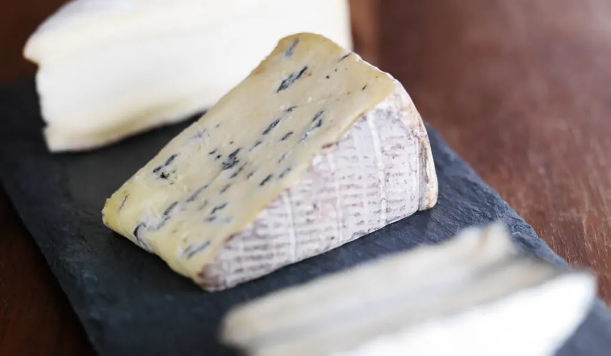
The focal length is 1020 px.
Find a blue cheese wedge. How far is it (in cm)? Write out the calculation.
Location: (281, 170)
Endpoints: (125, 235), (413, 108)
Span in the image = √((413 - 125)² + (235 - 108)²) = 315 px
Real span ≈ 9.3 cm
Depth = focal length · real span / span in the image = 1020 · 9.3 / 315 = 30.1 cm
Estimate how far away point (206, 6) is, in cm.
38.5
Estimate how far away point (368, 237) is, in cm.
30.9
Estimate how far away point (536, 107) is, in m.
0.398
